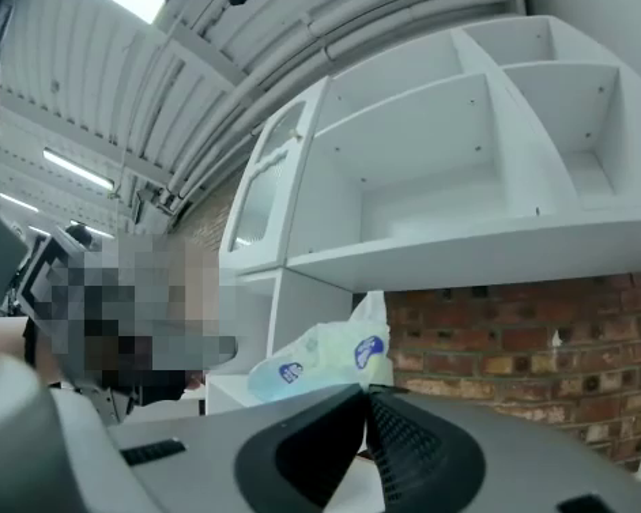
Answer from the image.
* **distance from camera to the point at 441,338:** 404 millimetres
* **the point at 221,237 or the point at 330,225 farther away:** the point at 221,237
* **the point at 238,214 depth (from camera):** 568 millimetres
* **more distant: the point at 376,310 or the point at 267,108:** the point at 267,108
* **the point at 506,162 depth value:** 273 millimetres
